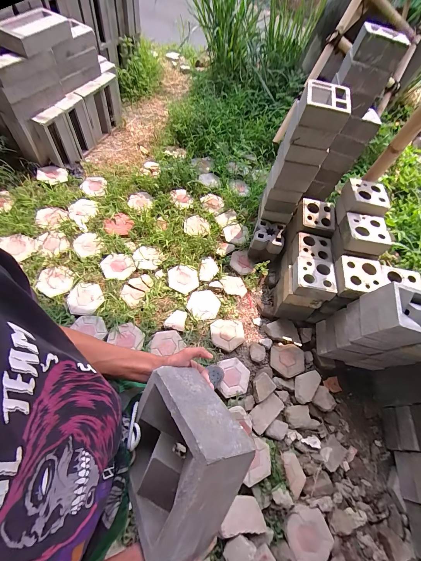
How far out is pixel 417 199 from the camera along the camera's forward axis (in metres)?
1.848

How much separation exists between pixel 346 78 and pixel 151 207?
4.272ft

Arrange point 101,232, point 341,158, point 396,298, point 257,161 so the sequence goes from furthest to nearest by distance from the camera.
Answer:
point 257,161
point 101,232
point 341,158
point 396,298

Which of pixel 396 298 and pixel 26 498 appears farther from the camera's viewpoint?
pixel 396 298

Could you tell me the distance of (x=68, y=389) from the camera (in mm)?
278

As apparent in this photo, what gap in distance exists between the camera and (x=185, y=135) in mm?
2098

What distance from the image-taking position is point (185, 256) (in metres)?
1.664

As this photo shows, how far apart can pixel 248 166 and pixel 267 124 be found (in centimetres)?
53.1

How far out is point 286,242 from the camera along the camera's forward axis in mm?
1582

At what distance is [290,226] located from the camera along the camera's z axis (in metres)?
1.595

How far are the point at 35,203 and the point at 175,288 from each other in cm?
108.7

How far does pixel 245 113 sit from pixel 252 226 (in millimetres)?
1111

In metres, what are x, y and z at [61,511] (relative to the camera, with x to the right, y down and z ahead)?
(-0.155, 0.241, 0.258)

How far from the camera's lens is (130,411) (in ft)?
1.490

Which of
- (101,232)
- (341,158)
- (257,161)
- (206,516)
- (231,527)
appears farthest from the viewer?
(257,161)

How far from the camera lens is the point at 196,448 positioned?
329 mm

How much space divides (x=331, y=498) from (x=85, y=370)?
4.977ft

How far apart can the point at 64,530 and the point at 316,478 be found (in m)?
1.411

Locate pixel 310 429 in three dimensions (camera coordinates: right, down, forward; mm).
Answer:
(542, 806, 1337)

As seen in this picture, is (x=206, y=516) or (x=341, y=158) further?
(x=341, y=158)

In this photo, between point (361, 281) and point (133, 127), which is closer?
point (361, 281)

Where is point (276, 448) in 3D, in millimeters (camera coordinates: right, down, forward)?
(340, 869, 1278)

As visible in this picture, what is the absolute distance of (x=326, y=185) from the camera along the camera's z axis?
1.599 m
